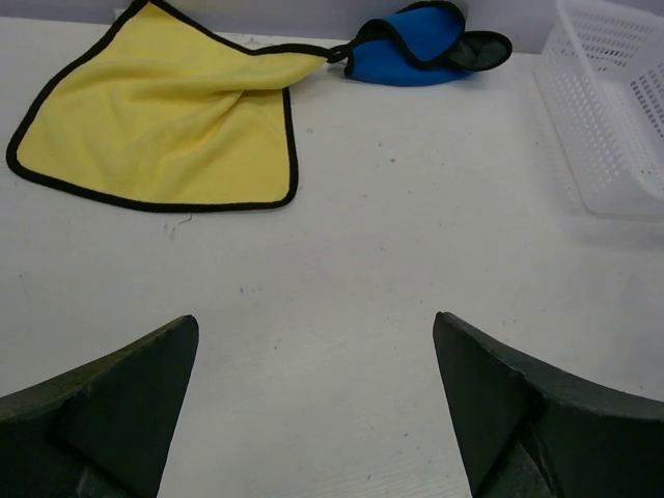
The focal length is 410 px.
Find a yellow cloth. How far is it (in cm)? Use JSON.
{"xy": [169, 118], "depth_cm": 43.1}
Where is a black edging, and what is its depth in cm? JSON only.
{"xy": [26, 173], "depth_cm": 37.1}
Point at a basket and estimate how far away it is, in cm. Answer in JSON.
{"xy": [612, 36], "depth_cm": 63.8}
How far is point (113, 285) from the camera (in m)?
0.355
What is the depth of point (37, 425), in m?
0.067
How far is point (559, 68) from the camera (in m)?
0.583
